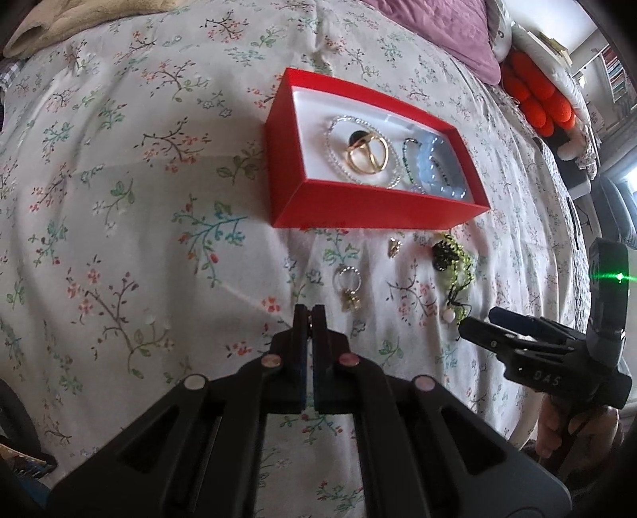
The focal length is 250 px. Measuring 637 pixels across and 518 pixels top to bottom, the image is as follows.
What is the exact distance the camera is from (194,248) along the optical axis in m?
0.133

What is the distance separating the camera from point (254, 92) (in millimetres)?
176

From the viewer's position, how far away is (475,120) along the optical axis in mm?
319

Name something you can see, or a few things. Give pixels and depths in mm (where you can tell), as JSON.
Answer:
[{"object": "purple pillow", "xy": [450, 36]}, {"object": "gold charm", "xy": [349, 287], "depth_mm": 164}, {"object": "blue bead bracelet", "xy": [438, 175]}, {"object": "orange cushion", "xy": [532, 102]}, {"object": "red box", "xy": [358, 201], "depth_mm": 134}, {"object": "small gold earring", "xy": [393, 247], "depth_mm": 185}]

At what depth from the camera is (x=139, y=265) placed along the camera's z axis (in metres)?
0.120

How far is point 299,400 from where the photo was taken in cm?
6.5

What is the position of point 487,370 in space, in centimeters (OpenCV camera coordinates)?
(19.3, 12.9, 18.8)

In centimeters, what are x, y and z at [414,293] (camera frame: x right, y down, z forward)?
(8.5, 3.4, 18.1)

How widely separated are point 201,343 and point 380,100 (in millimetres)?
210

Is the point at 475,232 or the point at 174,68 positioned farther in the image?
the point at 475,232

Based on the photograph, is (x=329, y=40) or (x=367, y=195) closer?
(x=367, y=195)

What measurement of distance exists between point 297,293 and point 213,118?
0.472 ft

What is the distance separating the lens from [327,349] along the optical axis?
8.7 centimetres

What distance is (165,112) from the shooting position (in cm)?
14.7

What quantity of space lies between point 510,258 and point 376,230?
0.783 feet

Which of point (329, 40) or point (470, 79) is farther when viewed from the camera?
point (470, 79)

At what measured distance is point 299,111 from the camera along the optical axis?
143mm

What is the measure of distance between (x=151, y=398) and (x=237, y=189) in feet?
0.458
